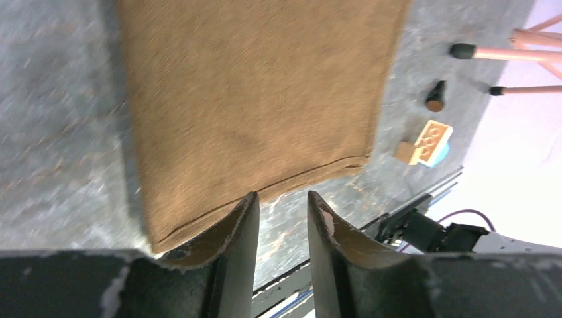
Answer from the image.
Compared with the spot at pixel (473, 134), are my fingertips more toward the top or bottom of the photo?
The fingertips are nearer the bottom of the photo than the spot at pixel (473, 134).
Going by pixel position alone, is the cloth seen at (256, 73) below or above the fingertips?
In the 2D image, the cloth seen at (256, 73) is above the fingertips.
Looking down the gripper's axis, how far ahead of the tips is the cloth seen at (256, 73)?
Approximately 8.2 centimetres.
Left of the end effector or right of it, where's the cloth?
Left, judging by the image.
